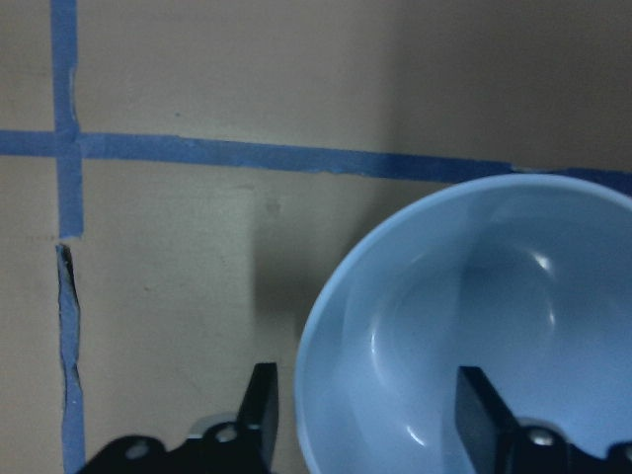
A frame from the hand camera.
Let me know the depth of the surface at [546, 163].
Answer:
roughly 18.4cm
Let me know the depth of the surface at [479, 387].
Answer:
roughly 13.7cm
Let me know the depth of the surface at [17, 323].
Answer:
roughly 19.8cm
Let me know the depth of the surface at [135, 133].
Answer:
roughly 18.2cm
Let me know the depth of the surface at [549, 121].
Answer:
roughly 18.0cm
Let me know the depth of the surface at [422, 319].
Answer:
roughly 18.2cm
